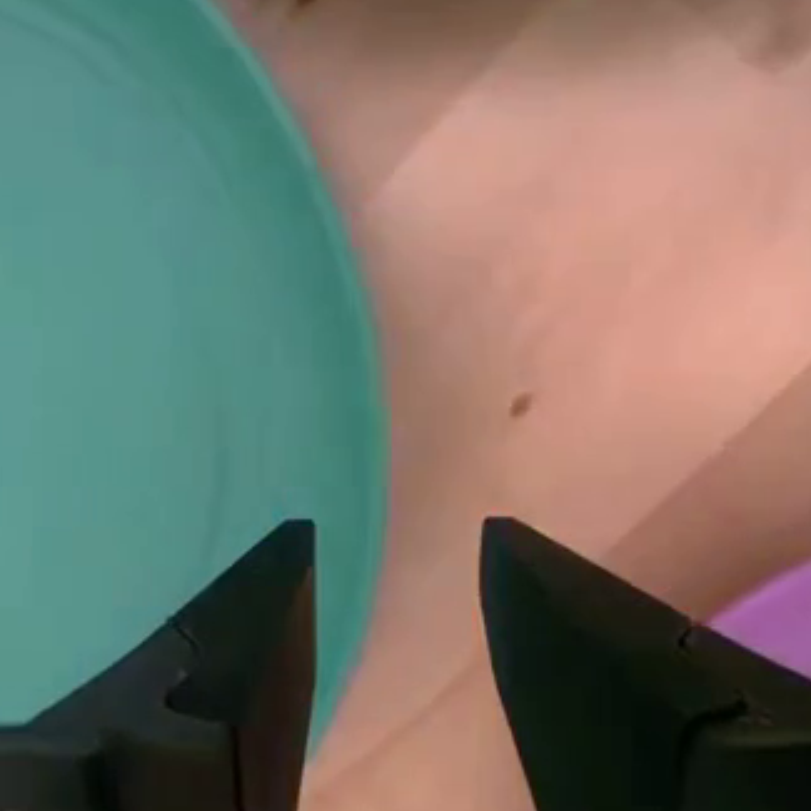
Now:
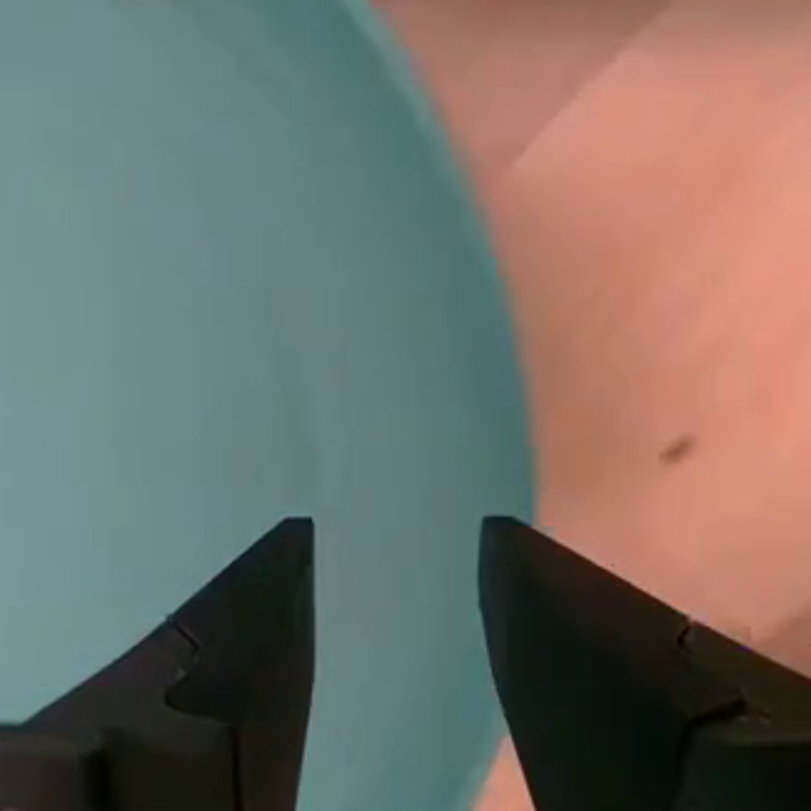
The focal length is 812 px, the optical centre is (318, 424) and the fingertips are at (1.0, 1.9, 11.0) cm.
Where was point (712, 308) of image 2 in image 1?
[539, 293]
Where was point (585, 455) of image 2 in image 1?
[441, 418]
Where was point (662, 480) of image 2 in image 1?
[511, 431]
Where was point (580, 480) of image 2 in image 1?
[438, 439]
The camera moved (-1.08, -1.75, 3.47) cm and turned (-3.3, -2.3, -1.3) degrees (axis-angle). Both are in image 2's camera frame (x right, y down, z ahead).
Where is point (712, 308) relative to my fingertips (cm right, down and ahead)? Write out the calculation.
Same point in image 1: (539, 293)
Lens distortion: small
Corrected for the turn = (539, 293) rotated by (3.3, 2.3, 1.3) degrees = (581, 248)
Shift in x = 581 - 712 = -131 px
Pixels from centre = 581 - 318 = 263 px
Depth = (focal length · move right - pixels from centre · move ahead) / shift = (812 · (-1.08) - 263 · 3.47) / (-131) = (-876.96 - 912.61) / (-131) = -1789.57 / (-131) = 13.7 cm
Right of the camera = (x - centre x) · depth / focal length = (712 - 318) · 13.7 / 812 = 6.6 cm
Down from the camera = (y - centre y) · depth / focal length = (308 - 424) · 13.7 / 812 = -2.0 cm
Offset = (right, down, depth) - fingertips = (6.6, -2.0, 13.7) - (1.0, 1.9, 11.0) = (5.6, -3.9, 2.7) cm
Would the fingertips close on that exact spot? no
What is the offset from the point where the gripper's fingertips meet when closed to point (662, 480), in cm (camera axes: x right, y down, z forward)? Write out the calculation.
Same point in image 1: (511, 431)
Lens distortion: small
Corrected for the turn = (511, 431) rotated by (3.3, 2.3, 1.3) degrees = (546, 389)
Shift in x = 546 - 662 = -116 px
Pixels from centre = 546 - 318 = 228 px
Depth = (focal length · move right - pixels from centre · move ahead) / shift = (812 · (-1.08) - 228 · 3.47) / (-116) = (-876.96 - 791.16) / (-116) = -1668.12 / (-116) = 14.4 cm
Right of the camera = (x - centre x) · depth / focal length = (662 - 318) · 14.4 / 812 = 6.1 cm
Down from the camera = (y - centre y) · depth / focal length = (480 - 424) · 14.4 / 812 = 1.0 cm
Offset = (right, down, depth) - fingertips = (6.1, 1.0, 14.4) - (1.0, 1.9, 11.0) = (5.1, -0.9, 3.4) cm
Would the fingertips close on that exact spot? no
